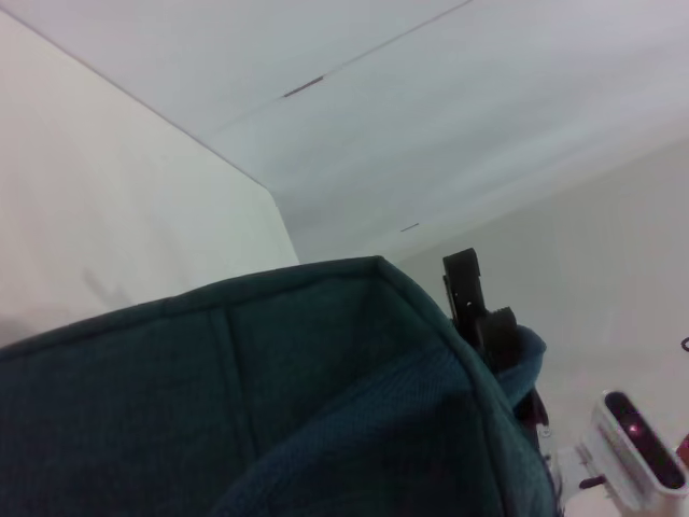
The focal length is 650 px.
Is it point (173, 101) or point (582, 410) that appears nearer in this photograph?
point (173, 101)

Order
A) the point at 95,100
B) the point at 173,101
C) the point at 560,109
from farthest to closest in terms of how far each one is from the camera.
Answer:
the point at 560,109
the point at 173,101
the point at 95,100

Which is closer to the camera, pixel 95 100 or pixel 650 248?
pixel 95 100

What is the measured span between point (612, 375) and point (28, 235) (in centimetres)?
153.1

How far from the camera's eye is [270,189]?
2.858 ft

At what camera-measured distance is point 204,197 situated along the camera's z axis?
63.0 centimetres

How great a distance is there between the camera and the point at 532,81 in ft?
2.799

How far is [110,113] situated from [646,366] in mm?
1464

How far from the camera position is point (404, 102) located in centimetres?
76.9

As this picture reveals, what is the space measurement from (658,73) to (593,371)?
32.58 inches

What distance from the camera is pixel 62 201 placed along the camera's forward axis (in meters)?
0.396

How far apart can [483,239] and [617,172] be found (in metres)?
0.356

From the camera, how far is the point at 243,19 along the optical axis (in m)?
0.512

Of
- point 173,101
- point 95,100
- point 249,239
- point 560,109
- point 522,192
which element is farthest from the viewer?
point 522,192

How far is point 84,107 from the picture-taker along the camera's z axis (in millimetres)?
470

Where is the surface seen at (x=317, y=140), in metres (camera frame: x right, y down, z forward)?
(-0.025, -0.144, 0.779)

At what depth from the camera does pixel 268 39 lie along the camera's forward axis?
54.8cm

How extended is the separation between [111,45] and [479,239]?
1311 mm

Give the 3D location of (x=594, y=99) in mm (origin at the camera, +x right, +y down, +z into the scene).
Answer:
(396, -250, 1020)

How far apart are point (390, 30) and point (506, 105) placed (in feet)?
1.139

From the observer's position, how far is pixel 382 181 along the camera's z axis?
3.338 feet

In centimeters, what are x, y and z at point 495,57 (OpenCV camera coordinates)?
(17.8, -23.0, 74.6)

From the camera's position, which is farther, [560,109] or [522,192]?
[522,192]
